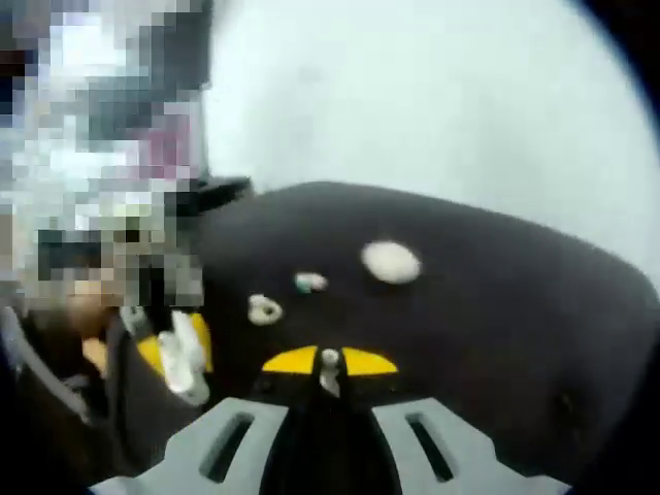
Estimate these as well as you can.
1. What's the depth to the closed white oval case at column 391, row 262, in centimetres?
Looks like 21.2 centimetres.
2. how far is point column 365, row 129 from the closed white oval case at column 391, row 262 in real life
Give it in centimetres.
About 52.0 centimetres.
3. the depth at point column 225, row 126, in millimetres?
Point column 225, row 126 sits about 1256 millimetres away.
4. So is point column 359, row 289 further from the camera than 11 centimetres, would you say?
yes
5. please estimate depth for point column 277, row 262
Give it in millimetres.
It's about 276 millimetres away.
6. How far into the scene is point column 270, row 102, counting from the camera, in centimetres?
Estimated at 81.9 centimetres.
